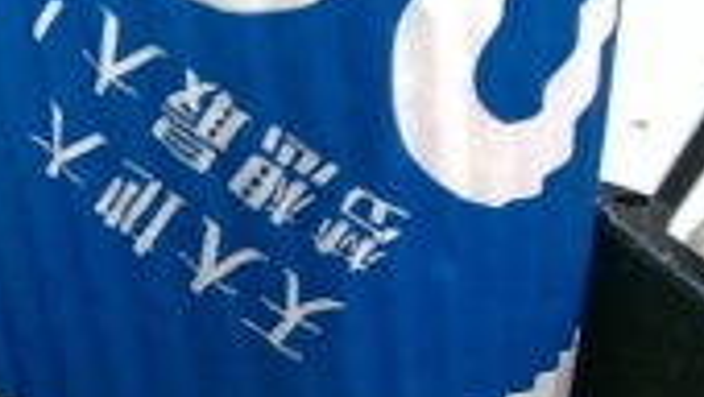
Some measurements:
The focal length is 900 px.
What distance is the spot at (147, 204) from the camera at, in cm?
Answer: 7.1 centimeters.
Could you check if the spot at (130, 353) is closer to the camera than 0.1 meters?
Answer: yes
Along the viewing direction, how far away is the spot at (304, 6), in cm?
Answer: 6.8 centimeters from the camera.
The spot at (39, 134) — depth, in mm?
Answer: About 69 millimeters.
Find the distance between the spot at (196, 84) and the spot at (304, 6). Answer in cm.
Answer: Somewhere around 1.0 centimeters.
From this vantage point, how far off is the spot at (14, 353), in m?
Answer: The depth is 0.076 meters.
